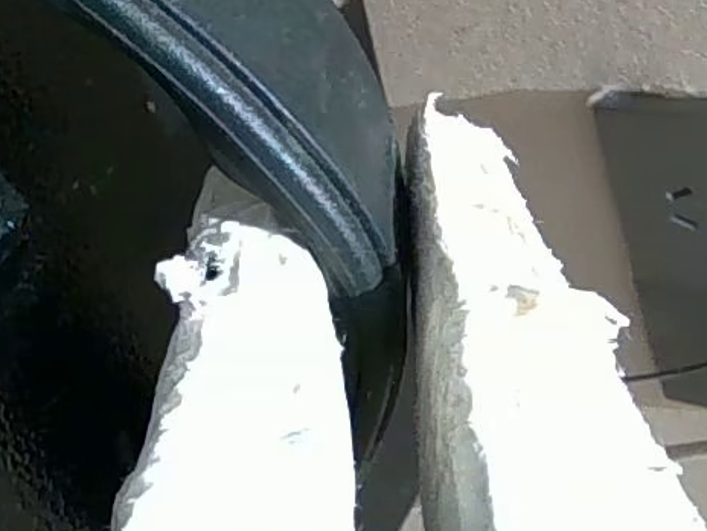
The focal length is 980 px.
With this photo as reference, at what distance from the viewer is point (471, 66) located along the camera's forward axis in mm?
342

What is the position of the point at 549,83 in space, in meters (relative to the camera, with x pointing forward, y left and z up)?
(0.331, -0.065, 0.061)

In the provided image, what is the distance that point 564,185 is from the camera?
1.197 ft

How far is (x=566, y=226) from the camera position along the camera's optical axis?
1.253 feet

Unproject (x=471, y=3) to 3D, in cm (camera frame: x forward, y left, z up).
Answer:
(32.0, -3.8, 8.6)

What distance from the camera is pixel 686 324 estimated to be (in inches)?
15.44

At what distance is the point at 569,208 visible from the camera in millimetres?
374

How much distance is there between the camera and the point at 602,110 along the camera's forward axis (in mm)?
325

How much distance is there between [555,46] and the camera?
319 millimetres

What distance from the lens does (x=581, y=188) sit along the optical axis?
362mm

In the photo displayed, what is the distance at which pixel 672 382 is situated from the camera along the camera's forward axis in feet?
1.398

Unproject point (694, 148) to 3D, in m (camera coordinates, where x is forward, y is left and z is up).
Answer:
(0.319, -0.108, 0.037)
